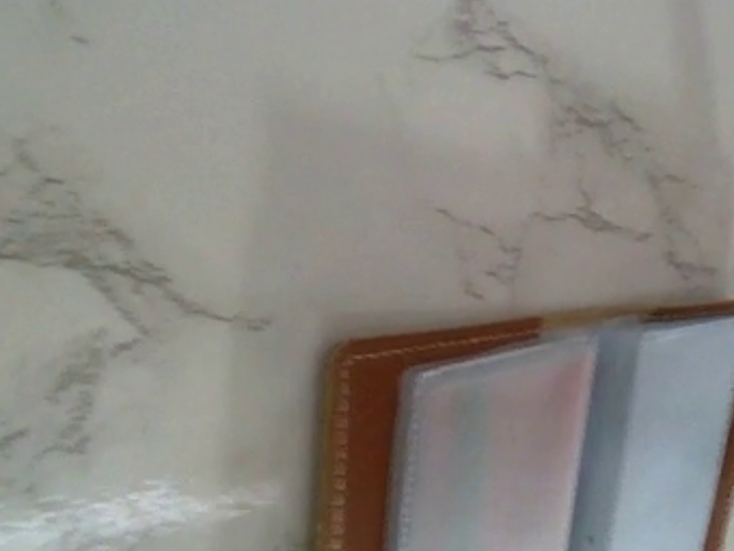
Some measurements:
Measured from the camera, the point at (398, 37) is 14.9 cm away.
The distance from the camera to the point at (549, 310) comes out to 19.0 cm.
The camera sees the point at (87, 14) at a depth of 11.7 cm.
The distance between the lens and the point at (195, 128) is 12.9 cm.
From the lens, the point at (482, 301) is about 17.5 cm away.
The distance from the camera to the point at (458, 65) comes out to 15.9 cm.
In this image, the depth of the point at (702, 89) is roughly 21.3 cm.
